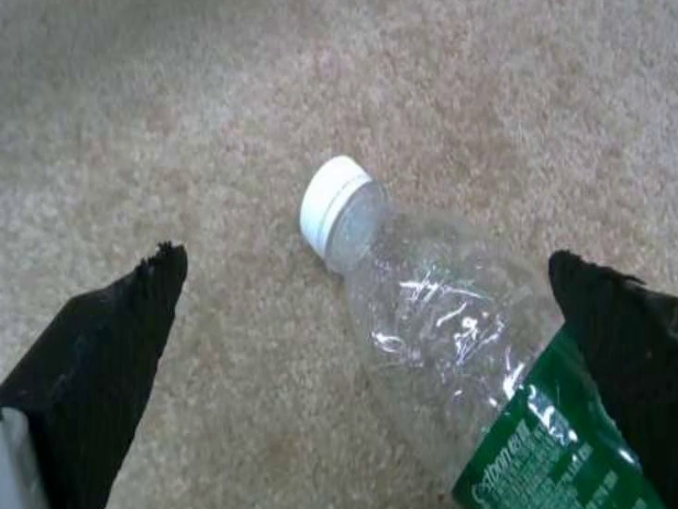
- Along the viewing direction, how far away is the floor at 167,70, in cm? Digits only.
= 23.2
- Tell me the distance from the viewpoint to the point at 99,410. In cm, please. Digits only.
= 8.0
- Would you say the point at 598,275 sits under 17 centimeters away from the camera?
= yep
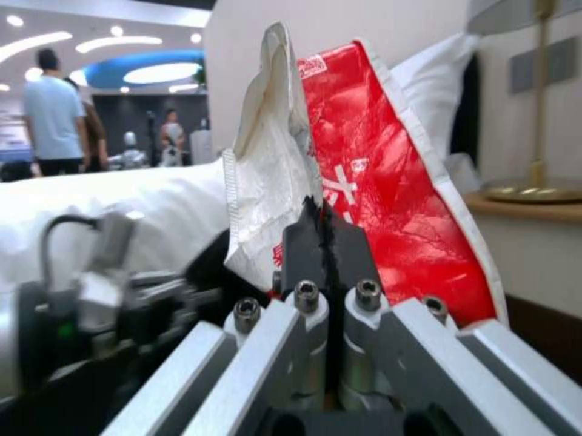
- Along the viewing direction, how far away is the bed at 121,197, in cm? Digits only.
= 51.9
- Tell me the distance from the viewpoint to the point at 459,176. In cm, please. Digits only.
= 103.8
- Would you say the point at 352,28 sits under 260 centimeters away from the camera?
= yep
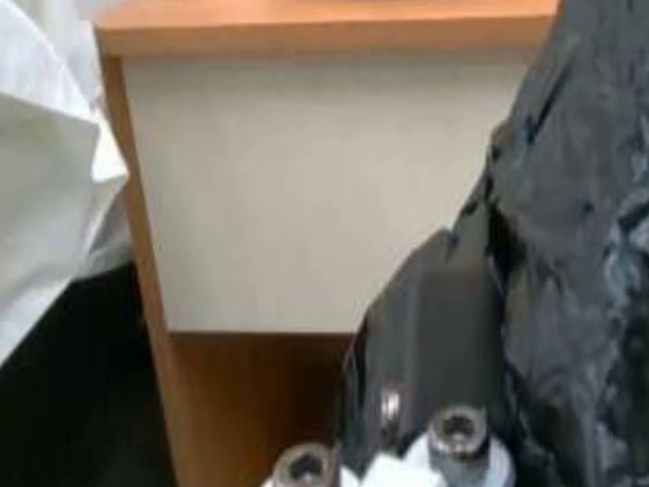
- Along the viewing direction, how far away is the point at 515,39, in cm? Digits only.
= 40.5
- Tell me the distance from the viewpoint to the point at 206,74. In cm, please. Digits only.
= 46.3
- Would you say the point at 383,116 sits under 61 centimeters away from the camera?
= yep
